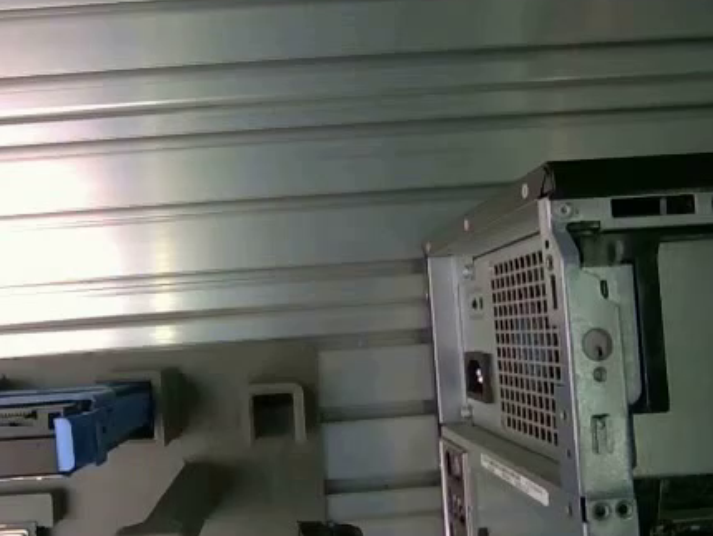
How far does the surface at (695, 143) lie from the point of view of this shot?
~0.405 m
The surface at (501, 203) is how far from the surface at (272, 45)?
~0.195 m
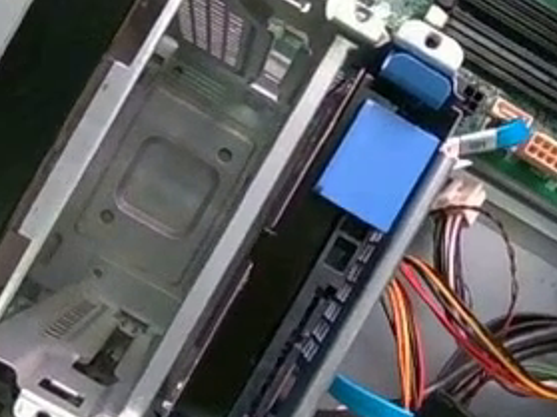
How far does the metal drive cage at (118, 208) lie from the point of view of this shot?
~0.338 m
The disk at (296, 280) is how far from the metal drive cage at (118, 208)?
~0.163 m
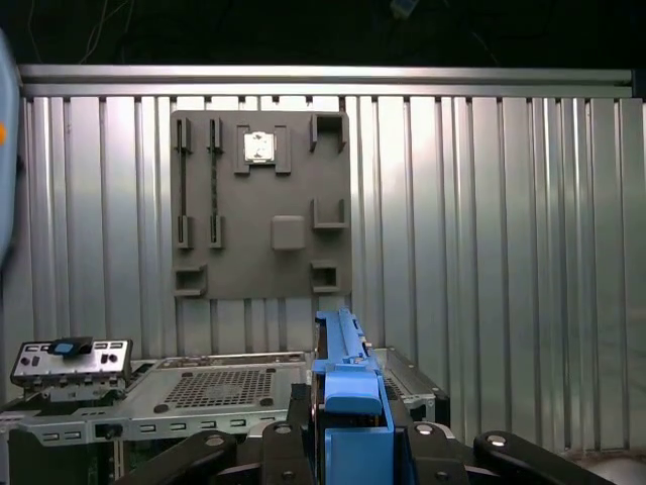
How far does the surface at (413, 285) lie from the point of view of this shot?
~0.489 m
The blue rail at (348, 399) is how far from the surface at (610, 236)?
~0.541 m
